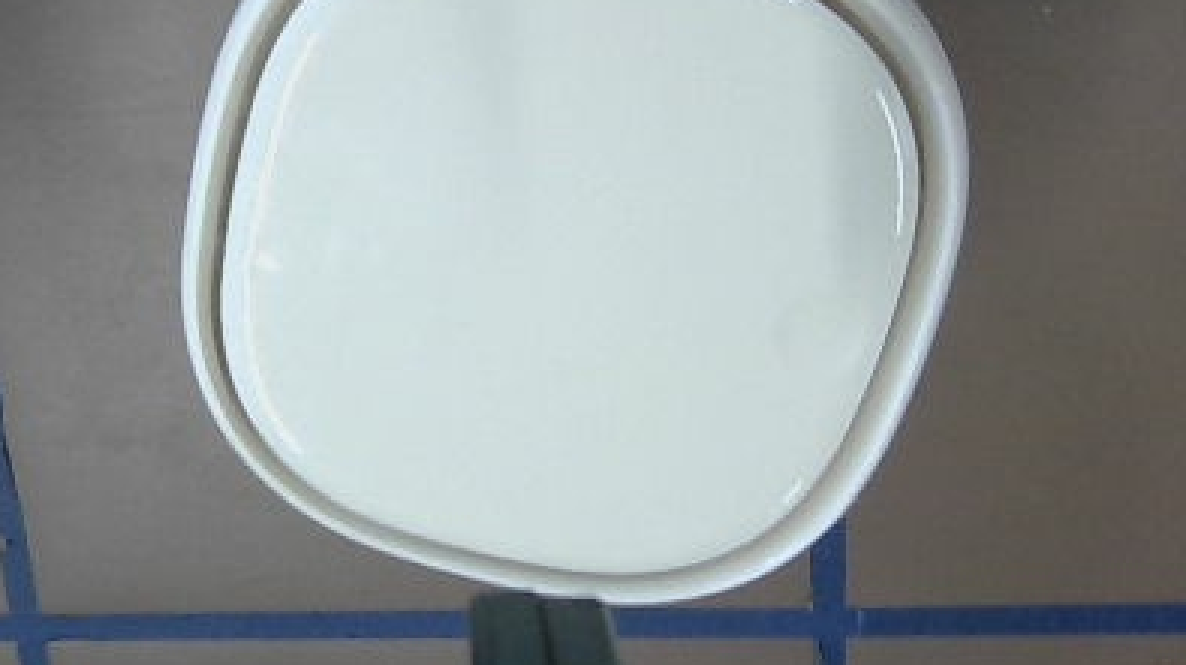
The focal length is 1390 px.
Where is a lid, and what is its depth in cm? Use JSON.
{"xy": [579, 200], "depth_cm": 23.1}
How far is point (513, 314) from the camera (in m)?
0.239
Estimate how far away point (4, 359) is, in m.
0.410
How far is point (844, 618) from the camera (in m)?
0.403
